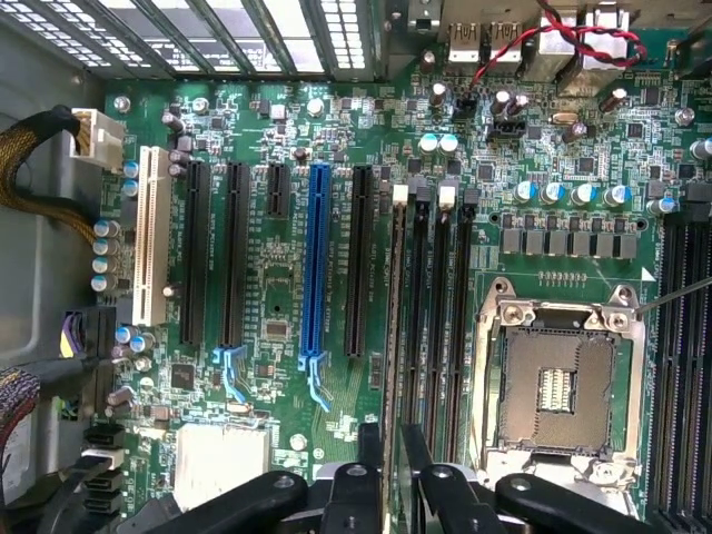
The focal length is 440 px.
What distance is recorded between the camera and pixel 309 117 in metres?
0.22

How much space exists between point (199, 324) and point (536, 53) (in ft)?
0.64

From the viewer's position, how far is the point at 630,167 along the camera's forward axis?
202 mm

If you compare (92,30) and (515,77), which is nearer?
(92,30)

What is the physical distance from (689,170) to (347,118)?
0.527ft

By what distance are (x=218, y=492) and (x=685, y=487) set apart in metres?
0.22

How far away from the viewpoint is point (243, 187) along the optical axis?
0.21 meters

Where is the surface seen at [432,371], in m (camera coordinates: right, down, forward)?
(0.037, 0.047, 0.209)

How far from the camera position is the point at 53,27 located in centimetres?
17.4

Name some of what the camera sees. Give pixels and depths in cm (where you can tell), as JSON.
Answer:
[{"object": "twisted wire", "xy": [579, 43]}, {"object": "black motherboard", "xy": [277, 278], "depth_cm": 21.8}, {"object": "ram", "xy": [394, 323], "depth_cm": 21.0}]

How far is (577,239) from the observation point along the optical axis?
0.652 ft

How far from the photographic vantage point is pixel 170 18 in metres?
0.17

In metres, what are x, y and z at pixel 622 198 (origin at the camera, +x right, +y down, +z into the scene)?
(0.120, -0.033, 0.195)

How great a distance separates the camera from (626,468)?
0.661 ft

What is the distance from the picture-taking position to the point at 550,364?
0.20 metres

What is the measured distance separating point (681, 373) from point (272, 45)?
233 mm
